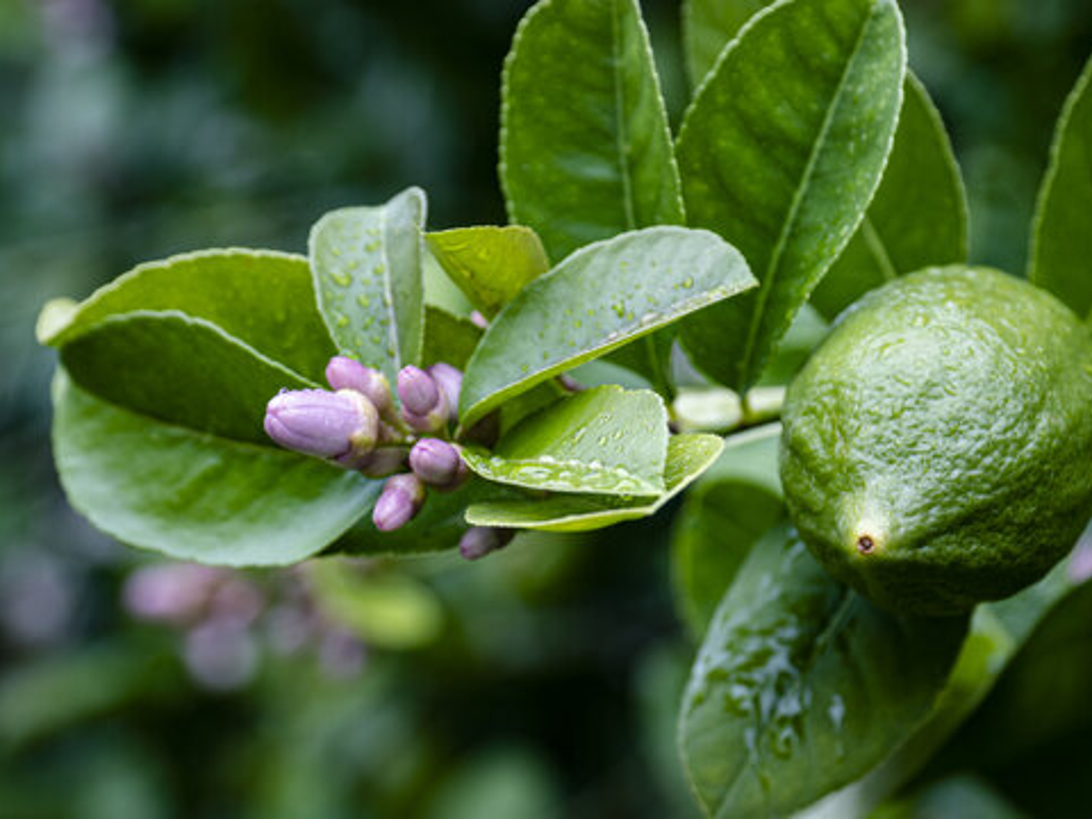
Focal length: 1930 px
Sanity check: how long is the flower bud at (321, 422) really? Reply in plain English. Around 0.018 m long.
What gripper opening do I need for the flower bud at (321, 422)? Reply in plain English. 0.010 m
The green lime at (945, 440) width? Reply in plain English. 0.053 m
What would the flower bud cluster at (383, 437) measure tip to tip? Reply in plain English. Approximately 0.042 m.
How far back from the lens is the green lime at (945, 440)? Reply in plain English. About 0.288 m from the camera.
